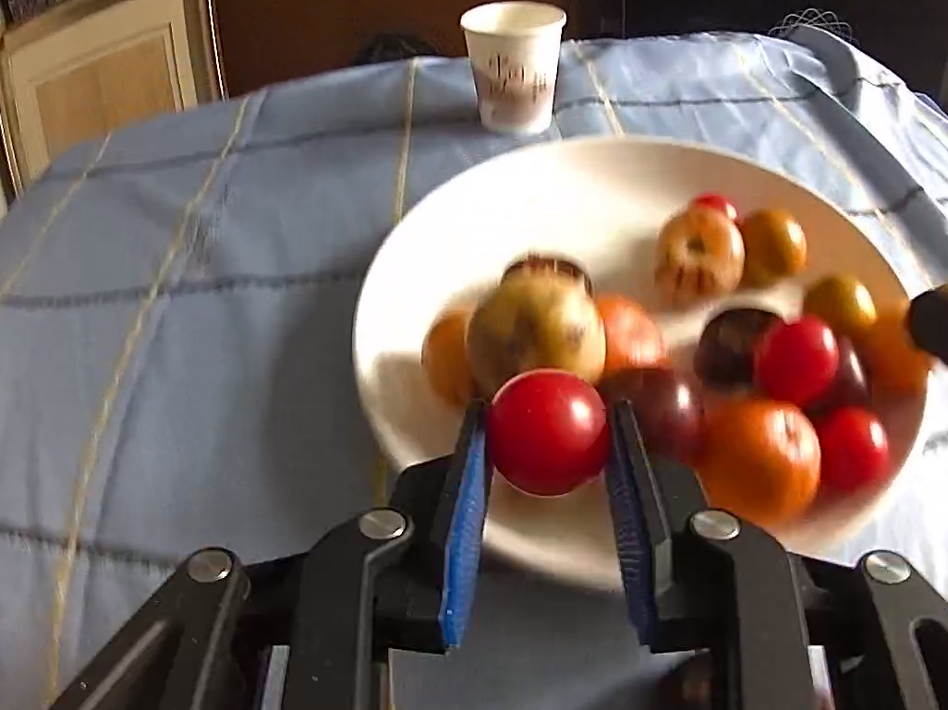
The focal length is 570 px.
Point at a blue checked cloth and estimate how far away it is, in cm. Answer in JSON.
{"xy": [136, 393], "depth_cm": 23.3}
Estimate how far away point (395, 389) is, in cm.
21.2
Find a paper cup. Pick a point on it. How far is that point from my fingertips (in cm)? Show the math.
Where the fingertips would meet: at (545, 427), depth ≈ 13.1 cm
Paper cup: at (510, 39), depth ≈ 34.8 cm
Forward = object depth − fingertip depth = 34.8 − 13.1 = 21.7 cm
Right of the fingertips ≈ -2.3 cm
Down from the fingertips ≈ -19.2 cm
Total distance = √(forward² + right² + down²) = √(21.7² + (-2.3)² + (-19.2)²) = 29.1 cm
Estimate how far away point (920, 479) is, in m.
0.204
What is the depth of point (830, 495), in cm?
17.9
